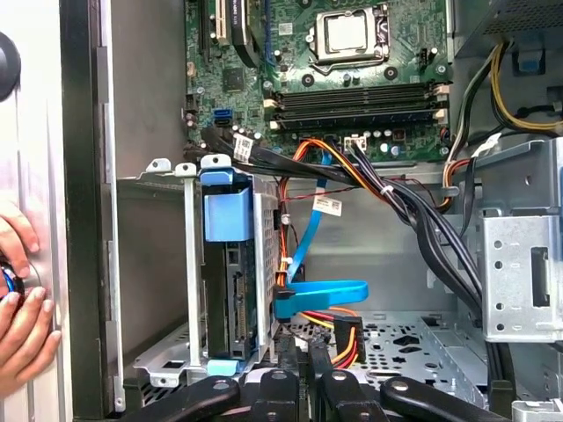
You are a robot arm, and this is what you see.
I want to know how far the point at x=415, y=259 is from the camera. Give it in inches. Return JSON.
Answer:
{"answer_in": 13.0}
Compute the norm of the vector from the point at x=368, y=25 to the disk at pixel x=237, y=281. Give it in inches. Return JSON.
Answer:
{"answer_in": 10.3}
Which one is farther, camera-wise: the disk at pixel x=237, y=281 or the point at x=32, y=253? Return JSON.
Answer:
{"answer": "point at x=32, y=253"}
